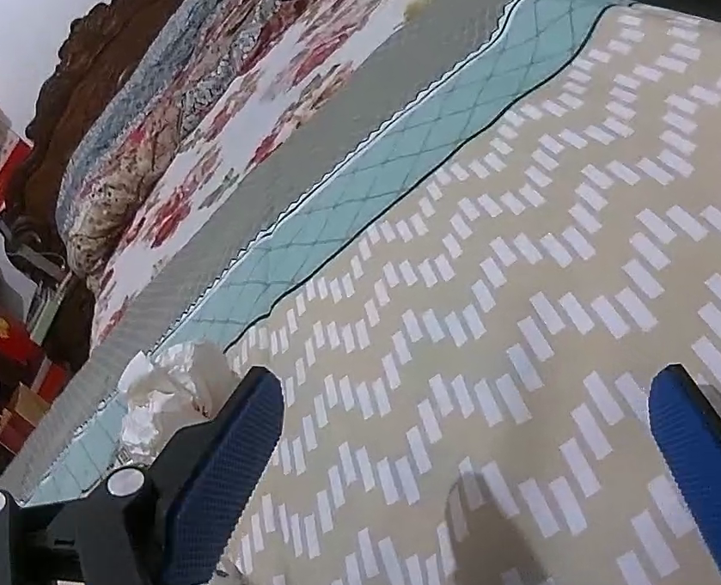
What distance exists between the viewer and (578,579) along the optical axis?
0.331ft

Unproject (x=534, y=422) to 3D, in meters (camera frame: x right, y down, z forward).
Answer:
(0.045, 0.036, 0.134)

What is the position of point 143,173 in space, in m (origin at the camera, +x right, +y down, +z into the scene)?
(-0.606, -0.304, 1.340)

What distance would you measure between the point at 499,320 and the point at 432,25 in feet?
0.961

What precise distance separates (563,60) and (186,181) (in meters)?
0.974

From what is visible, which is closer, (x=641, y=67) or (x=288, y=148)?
(x=641, y=67)

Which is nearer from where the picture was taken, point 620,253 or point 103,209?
point 620,253

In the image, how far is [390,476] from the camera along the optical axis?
6.25 inches

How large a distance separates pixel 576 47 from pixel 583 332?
0.154m

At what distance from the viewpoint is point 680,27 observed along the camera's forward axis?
0.531ft

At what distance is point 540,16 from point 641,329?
0.209 meters

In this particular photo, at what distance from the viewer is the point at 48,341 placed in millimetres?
1824

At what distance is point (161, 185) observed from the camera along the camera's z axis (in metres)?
1.266

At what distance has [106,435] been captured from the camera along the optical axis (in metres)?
0.370

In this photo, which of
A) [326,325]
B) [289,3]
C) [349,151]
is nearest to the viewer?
[326,325]

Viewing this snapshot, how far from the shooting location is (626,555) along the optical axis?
96 mm

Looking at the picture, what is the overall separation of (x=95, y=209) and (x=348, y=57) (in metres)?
0.960

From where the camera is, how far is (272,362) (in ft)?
0.816

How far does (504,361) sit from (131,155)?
4.923ft

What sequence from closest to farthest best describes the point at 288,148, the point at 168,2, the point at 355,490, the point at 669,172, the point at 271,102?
the point at 669,172, the point at 355,490, the point at 288,148, the point at 271,102, the point at 168,2

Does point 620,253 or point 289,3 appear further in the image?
point 289,3

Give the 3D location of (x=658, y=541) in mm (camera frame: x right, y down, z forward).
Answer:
(61, 57, 93)

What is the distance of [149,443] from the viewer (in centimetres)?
21.4
